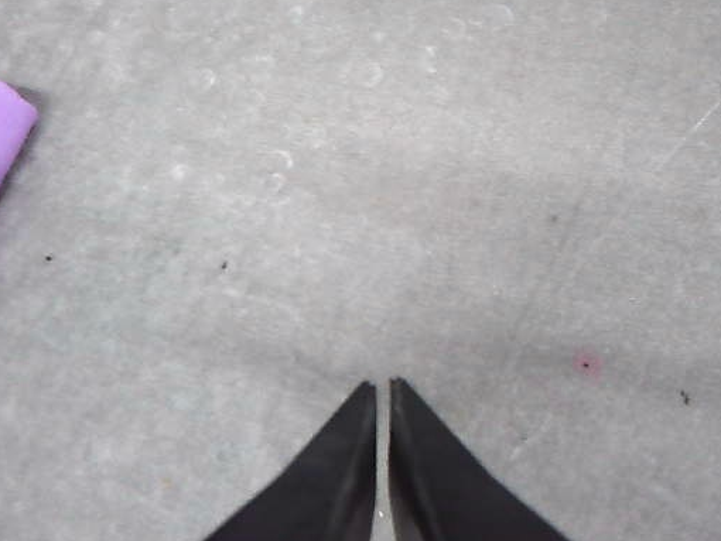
Estimate the distance that separates point x=590, y=520 and point x=587, y=180. Give it in centimetres.
13.9
In this picture, how far from the camera is point x=116, y=386? Give it in centimetres.
27.3
How much is the distance from point x=221, y=379 to point x=379, y=201? Give it in centimetres.
10.3
Tell me how far into the scene point x=590, y=520 sits, measured from the camera. Give it in centimetres.
23.3
